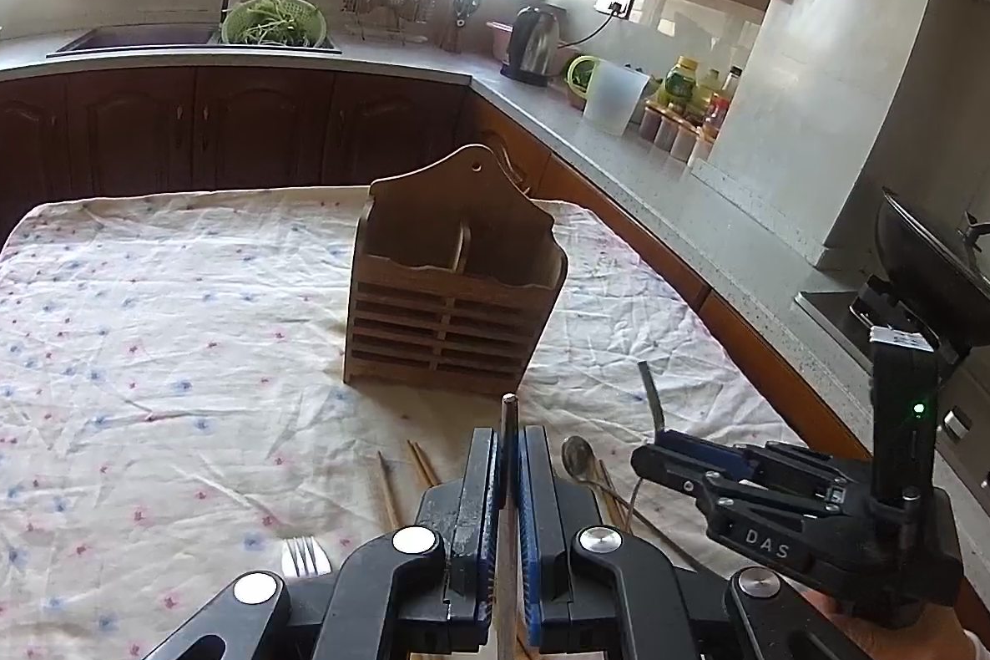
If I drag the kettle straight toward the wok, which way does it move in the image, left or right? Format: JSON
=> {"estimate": "right"}
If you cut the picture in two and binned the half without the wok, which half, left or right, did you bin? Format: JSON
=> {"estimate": "left"}
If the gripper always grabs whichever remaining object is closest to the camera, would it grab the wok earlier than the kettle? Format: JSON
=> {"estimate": "yes"}
